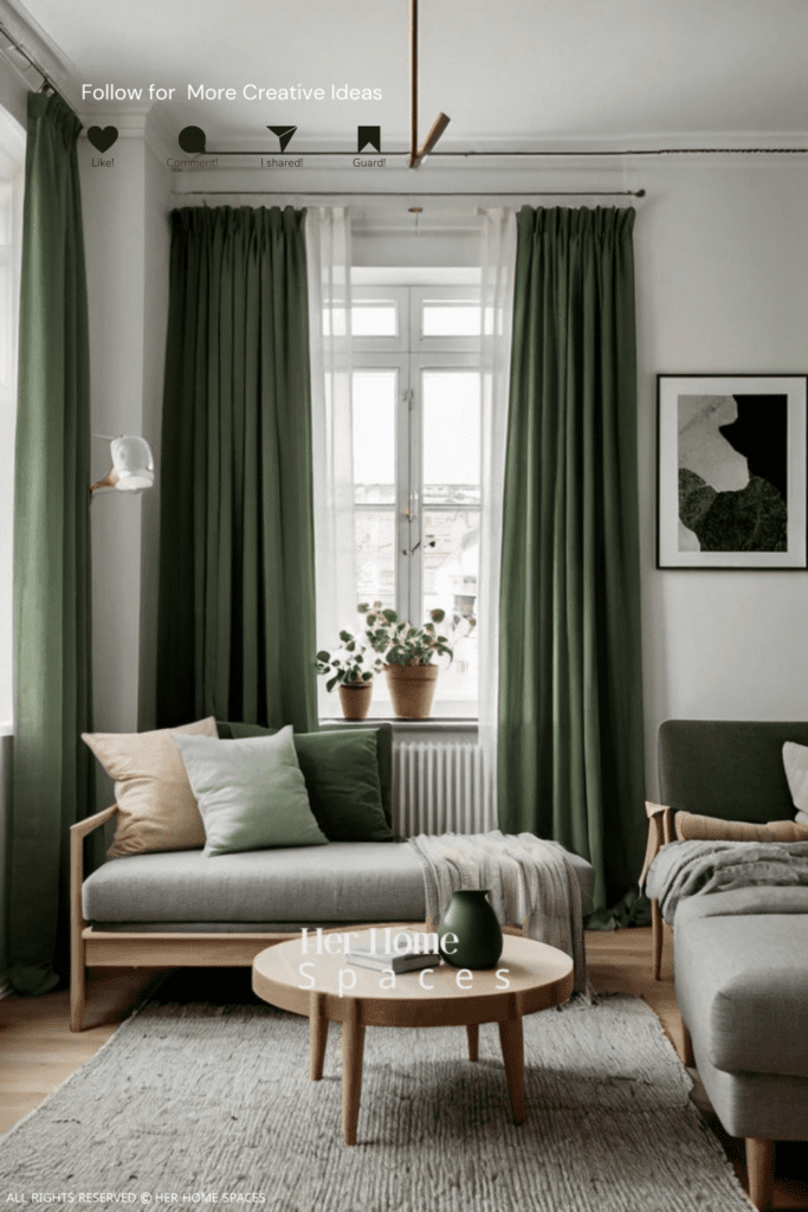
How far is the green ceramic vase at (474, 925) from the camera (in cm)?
239.5
